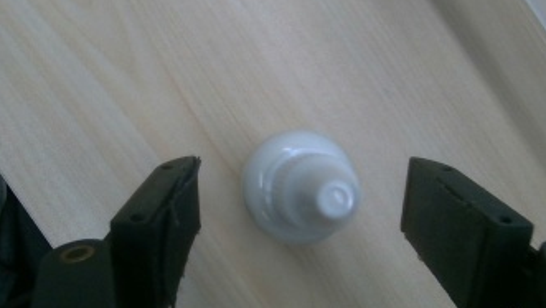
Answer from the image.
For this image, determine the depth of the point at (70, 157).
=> Around 13.5cm.
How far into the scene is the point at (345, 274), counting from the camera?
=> Around 14.4cm.
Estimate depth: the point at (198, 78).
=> Around 14.1cm.
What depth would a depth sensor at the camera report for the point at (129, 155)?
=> Around 13.7cm.
